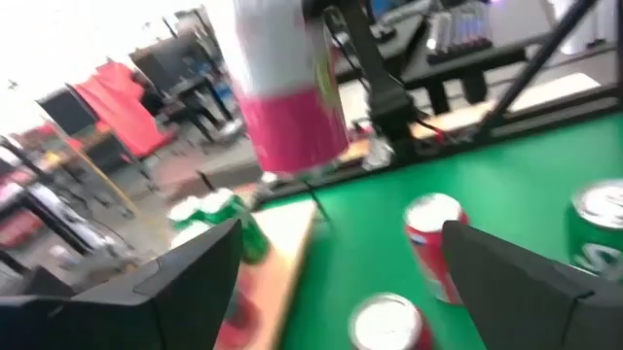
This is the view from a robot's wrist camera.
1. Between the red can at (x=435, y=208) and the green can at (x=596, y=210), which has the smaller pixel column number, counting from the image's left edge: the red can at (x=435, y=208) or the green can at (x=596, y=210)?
The red can.
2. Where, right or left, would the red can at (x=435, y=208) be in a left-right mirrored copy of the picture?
Left.
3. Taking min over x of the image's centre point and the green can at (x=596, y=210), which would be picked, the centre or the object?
The centre.
